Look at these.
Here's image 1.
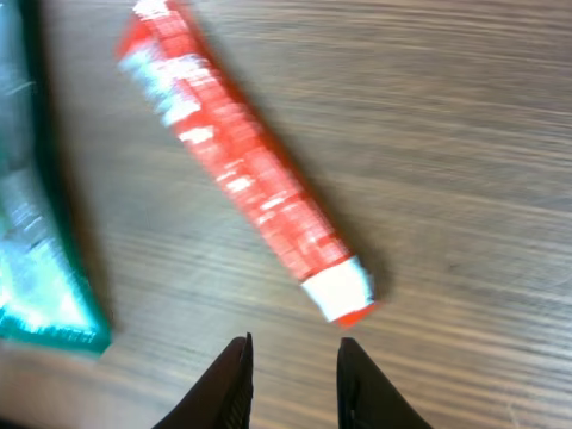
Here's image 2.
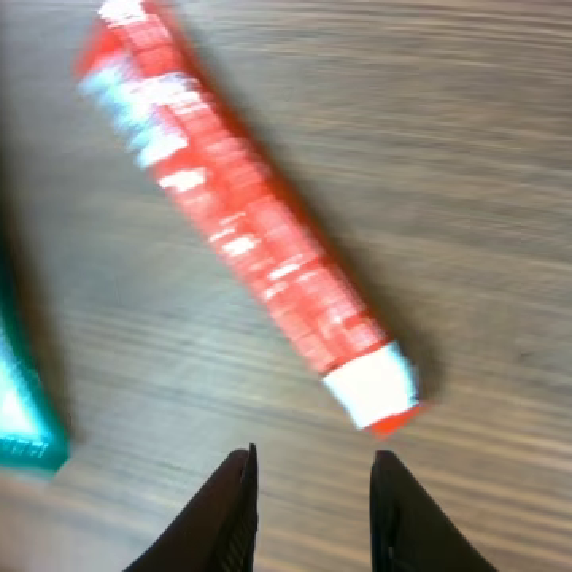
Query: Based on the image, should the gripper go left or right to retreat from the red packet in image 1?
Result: right
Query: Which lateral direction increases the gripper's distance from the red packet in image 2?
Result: right
